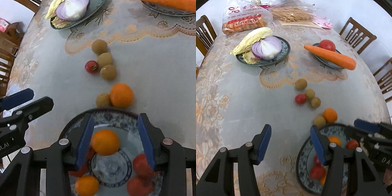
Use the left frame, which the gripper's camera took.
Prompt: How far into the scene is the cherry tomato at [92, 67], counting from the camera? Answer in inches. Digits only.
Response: 8.3

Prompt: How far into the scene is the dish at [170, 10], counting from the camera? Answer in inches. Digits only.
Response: 8.4

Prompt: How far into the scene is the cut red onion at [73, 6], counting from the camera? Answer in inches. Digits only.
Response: 9.9

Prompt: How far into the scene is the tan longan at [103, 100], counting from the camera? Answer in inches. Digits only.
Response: 7.2

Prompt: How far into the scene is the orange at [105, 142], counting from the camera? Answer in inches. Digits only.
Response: 5.8

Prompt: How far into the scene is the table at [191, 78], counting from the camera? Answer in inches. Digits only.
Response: 6.8

